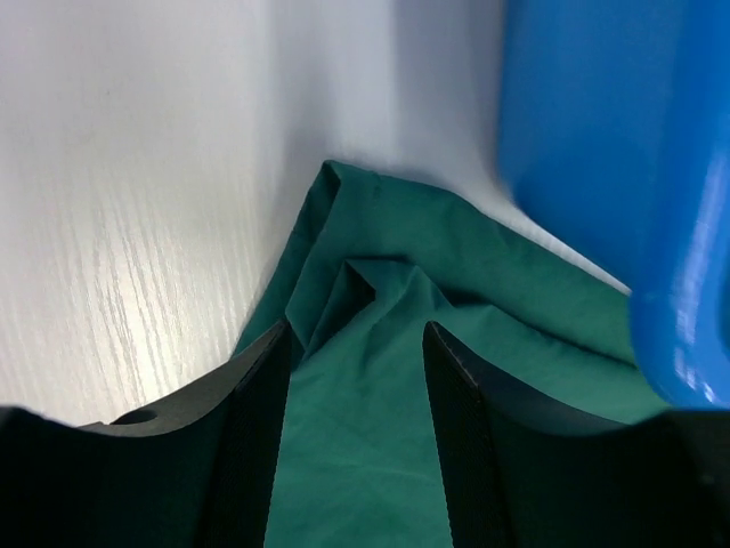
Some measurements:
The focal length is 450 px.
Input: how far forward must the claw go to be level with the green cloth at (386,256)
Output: 4.4 cm
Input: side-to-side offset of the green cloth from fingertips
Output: right 1.3 cm
